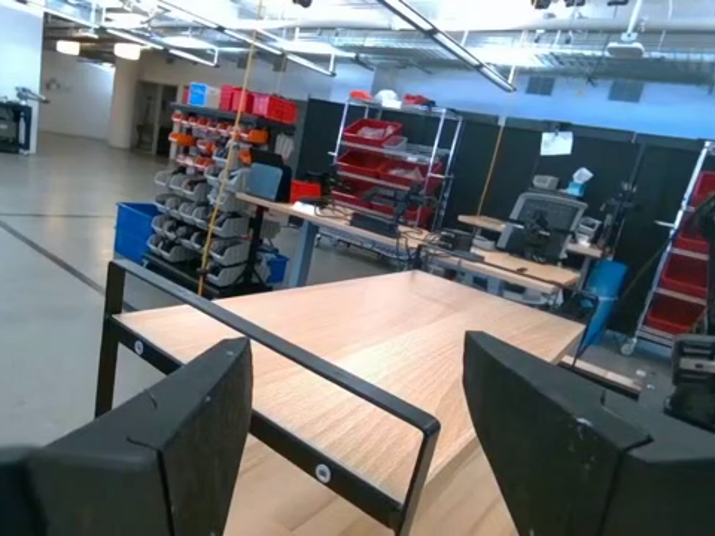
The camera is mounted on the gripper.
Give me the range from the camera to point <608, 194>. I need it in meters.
Around 4.443 m
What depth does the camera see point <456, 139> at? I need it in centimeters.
Around 510.3 cm
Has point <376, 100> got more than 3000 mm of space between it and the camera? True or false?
True
